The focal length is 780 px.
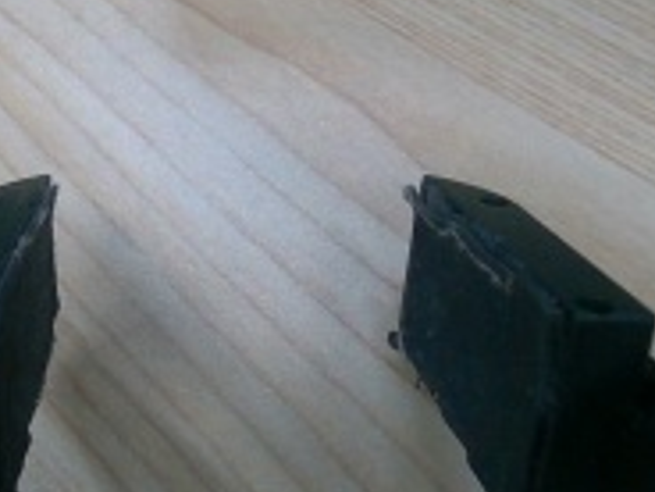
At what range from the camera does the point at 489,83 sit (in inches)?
5.35

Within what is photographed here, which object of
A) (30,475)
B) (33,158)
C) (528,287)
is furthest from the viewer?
(33,158)

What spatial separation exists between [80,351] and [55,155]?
3.5 centimetres

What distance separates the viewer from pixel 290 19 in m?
0.140

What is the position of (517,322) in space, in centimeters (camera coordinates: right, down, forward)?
(1.6, 0.7, 7.3)

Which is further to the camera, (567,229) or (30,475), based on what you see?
(567,229)

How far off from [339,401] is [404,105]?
0.169 feet

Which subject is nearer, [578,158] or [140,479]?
[140,479]

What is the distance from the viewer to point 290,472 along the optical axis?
104 mm

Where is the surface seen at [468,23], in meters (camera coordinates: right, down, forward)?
(0.024, -0.039, 0.142)

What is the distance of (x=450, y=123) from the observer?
0.431 ft

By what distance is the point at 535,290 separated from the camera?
0.071 meters

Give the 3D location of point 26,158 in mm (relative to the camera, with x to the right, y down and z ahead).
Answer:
(-50, -15, 123)

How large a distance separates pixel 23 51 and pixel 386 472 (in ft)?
0.309

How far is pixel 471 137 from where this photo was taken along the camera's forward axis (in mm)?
131

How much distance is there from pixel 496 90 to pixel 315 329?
2.05 inches

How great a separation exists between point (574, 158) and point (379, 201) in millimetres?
31

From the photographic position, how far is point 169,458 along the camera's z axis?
10.3cm

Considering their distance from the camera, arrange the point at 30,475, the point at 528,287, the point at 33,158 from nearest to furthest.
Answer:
1. the point at 528,287
2. the point at 30,475
3. the point at 33,158

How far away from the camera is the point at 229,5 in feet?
0.462

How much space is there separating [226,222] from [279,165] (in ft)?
0.044

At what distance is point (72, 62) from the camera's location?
0.133 meters

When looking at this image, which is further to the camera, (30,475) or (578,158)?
(578,158)
